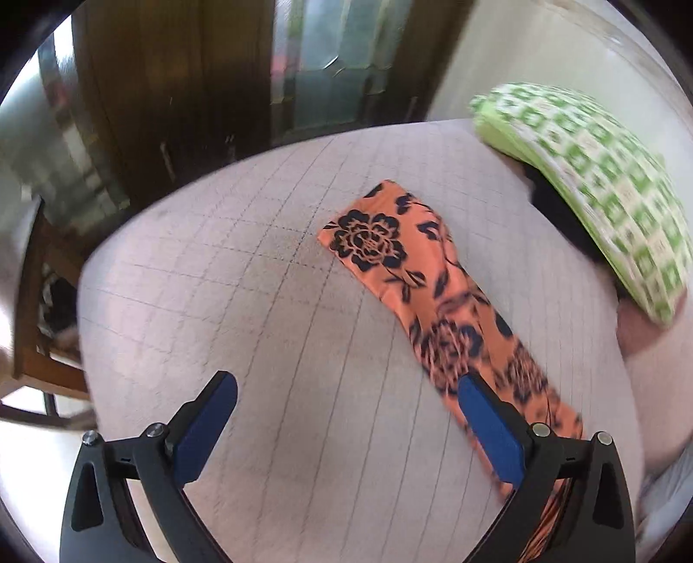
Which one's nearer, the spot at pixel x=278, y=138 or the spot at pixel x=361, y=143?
spot at pixel x=361, y=143
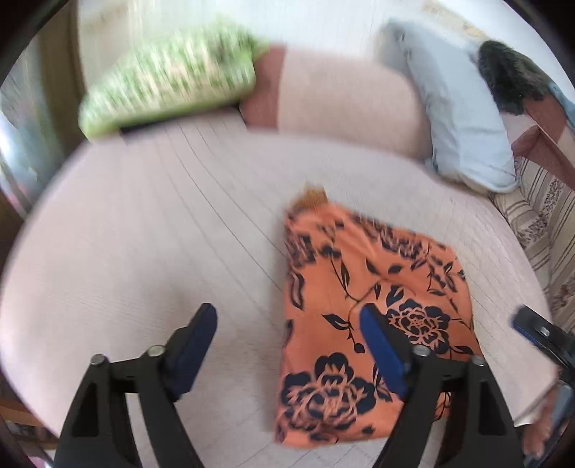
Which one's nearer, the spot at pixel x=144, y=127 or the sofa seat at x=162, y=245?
sofa seat at x=162, y=245
